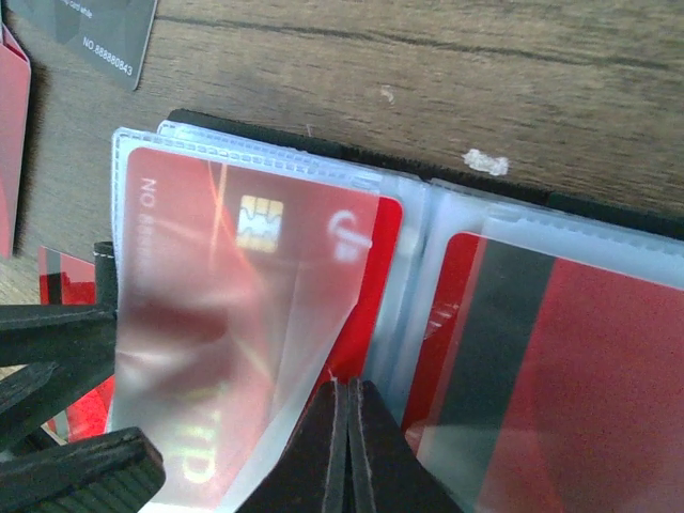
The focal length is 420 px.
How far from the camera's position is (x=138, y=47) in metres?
0.123

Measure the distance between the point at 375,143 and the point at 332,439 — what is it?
60 millimetres

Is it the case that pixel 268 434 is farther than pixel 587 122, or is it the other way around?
pixel 268 434

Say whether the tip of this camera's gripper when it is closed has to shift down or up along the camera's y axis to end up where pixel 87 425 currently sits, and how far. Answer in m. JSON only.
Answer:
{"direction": "down", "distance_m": 0.035}

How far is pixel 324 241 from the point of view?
0.083 meters

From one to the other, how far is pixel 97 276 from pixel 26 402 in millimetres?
41

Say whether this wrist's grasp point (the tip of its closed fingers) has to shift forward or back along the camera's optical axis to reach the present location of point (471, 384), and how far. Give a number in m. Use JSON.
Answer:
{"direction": "back", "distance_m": 0.021}

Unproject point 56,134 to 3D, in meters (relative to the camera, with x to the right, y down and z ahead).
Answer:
(-0.105, -0.045, 0.153)

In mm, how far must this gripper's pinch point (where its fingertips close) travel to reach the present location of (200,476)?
39

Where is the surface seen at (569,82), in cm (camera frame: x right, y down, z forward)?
(3.9, -3.0, 7.1)

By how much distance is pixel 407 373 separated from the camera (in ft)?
0.270

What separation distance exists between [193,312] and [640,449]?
83mm

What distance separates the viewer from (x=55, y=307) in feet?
0.283

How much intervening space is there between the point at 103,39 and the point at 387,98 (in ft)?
0.334

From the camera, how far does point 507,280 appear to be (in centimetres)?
6.9

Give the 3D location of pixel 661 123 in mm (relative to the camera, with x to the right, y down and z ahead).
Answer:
(51, -21, 66)

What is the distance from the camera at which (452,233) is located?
0.074m

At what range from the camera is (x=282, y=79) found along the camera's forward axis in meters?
0.100

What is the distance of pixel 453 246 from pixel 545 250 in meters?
0.015

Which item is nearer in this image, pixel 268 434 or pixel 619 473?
pixel 619 473

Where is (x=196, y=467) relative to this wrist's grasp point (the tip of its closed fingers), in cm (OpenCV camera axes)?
(-3.5, 1.5, 0.2)

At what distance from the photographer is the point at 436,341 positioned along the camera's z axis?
7.7 cm

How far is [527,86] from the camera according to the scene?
0.074m

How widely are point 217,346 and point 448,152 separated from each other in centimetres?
6.3
